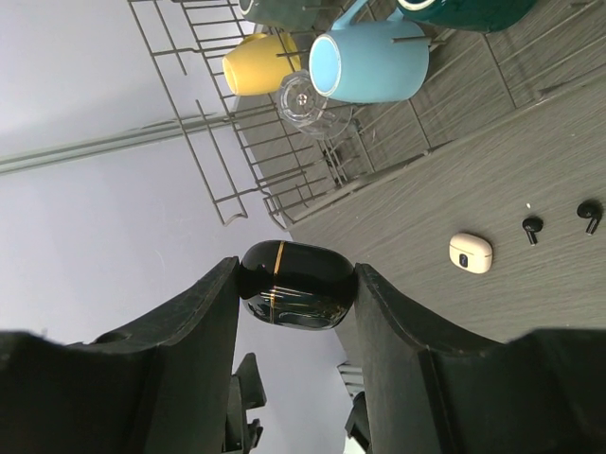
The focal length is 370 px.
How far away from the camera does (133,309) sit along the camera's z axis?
798mm

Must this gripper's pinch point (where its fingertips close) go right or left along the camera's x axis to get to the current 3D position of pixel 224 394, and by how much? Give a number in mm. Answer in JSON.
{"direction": "left", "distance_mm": 22}

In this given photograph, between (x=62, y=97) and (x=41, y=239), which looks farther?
(x=41, y=239)

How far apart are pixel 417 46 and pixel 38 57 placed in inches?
24.22

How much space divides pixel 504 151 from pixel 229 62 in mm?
381

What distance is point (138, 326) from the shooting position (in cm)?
8.1

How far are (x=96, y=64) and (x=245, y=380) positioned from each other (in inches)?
24.37

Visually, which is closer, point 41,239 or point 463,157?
point 463,157

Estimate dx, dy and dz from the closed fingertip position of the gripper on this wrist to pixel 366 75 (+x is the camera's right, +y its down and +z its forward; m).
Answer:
(0.063, -0.164, 0.206)

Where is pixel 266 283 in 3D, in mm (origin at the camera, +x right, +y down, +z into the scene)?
(-13, 20, 129)

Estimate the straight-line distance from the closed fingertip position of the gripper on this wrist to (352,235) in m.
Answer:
0.538

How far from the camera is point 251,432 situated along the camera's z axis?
0.434 metres

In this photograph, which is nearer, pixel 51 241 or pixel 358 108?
pixel 358 108

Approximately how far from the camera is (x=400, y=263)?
0.590 m

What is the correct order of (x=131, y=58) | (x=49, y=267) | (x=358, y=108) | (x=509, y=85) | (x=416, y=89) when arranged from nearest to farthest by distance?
1. (x=509, y=85)
2. (x=416, y=89)
3. (x=358, y=108)
4. (x=131, y=58)
5. (x=49, y=267)

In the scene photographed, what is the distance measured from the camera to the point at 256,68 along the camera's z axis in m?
0.530

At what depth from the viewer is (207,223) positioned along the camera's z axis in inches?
36.28

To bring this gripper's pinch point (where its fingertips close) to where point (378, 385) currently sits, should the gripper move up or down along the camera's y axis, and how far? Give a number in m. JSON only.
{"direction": "down", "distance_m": 0.024}

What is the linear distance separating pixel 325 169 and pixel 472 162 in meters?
0.307

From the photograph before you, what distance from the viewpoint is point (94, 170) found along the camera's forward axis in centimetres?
86.1

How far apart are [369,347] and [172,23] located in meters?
0.733

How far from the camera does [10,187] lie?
0.786 m

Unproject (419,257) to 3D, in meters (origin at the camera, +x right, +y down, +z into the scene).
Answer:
(0.170, 0.046, 0.547)

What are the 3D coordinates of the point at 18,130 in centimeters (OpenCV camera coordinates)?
(-57.5, -19.4, 73.7)

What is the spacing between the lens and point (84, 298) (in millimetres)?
771

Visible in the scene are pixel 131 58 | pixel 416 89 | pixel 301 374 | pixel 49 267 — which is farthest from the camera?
pixel 301 374

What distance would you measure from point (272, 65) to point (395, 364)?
531mm
